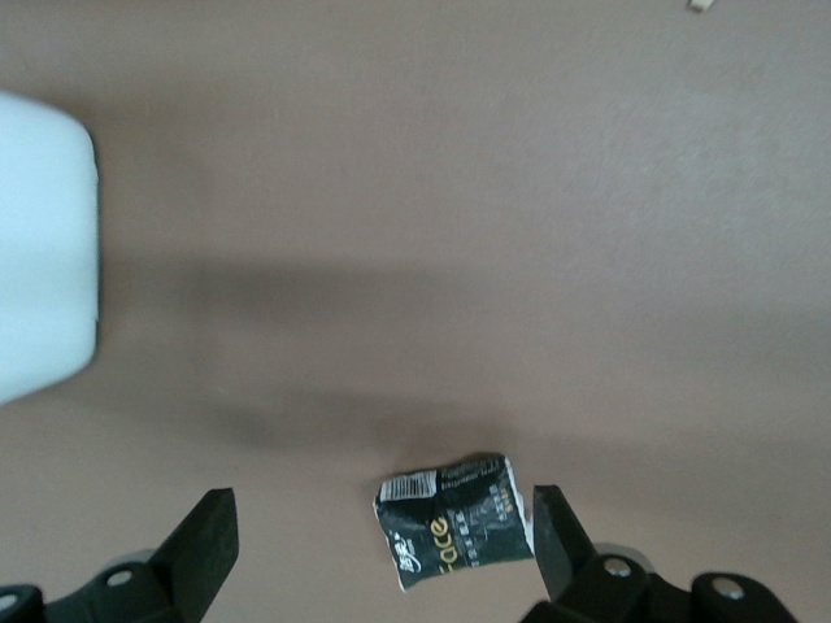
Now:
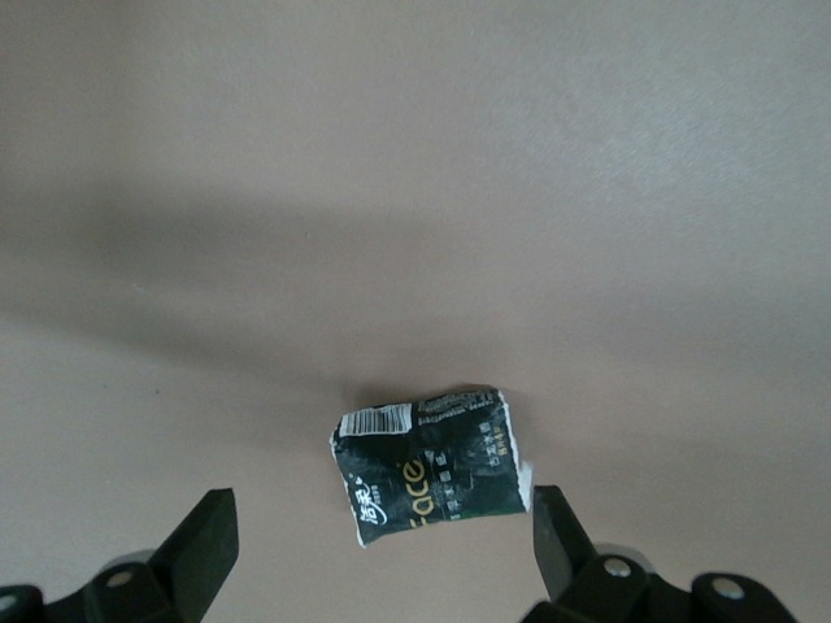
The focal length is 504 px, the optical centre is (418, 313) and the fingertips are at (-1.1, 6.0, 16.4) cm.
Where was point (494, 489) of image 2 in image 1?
[504, 540]
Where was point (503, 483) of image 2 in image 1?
[511, 534]
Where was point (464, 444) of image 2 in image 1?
[477, 504]
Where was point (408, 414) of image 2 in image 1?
[433, 480]
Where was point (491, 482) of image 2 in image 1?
[501, 533]
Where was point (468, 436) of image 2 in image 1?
[480, 497]
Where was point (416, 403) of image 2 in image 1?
[440, 470]
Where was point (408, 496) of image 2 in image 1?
[436, 547]
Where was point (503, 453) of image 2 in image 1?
[509, 510]
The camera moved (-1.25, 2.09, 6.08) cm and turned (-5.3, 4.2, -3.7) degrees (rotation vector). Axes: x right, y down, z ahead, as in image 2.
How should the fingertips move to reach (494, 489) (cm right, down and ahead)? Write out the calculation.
In image 1: (504, 540)
Lens distortion: small
With the camera's turn undone = (504, 540) rotated by (5.3, -4.2, 3.7) degrees = (451, 488)
Disparity in x = 451 - 494 = -43 px
Pixels from centre = 451 - 418 = 33 px
Depth = (focal length * move right - pixels from centre * move ahead) / disparity = (504 * (-1.25) - 33 * 6.08) / (-43) = (-630 - 200.64) / (-43) = -830.64 / (-43) = 19.3 cm
Right of the camera = (x - centre x) * depth / focal length = (494 - 418) * 19.3 / 504 = 2.9 cm
Down from the camera = (y - centre y) * depth / focal length = (489 - 313) * 19.3 / 504 = 6.7 cm
From the fingertips = (right, down, depth) - fingertips = (2.9, 6.7, 19.3) - (-1.1, 6.0, 16.4) = (4.0, 0.7, 2.9) cm
Would the fingertips close on that exact spot? no
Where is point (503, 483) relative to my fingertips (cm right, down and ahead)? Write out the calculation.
In image 1: (511, 534)
Lens distortion: small
With the camera's turn undone = (511, 534) rotated by (5.3, -4.2, 3.7) degrees = (458, 483)
Disparity in x = 458 - 503 = -45 px
Pixels from centre = 458 - 418 = 40 px
Depth = (focal length * move right - pixels from centre * move ahead) / disparity = (504 * (-1.25) - 40 * 6.08) / (-45) = (-630 - 243.2) / (-45) = -873.2 / (-45) = 19.4 cm
Right of the camera = (x - centre x) * depth / focal length = (503 - 418) * 19.4 / 504 = 3.3 cm
Down from the camera = (y - centre y) * depth / focal length = (483 - 313) * 19.4 / 504 = 6.5 cm
From the fingertips = (right, down, depth) - fingertips = (3.3, 6.5, 19.4) - (-1.1, 6.0, 16.4) = (4.4, 0.5, 3.0) cm
Would the fingertips close on that exact spot? no
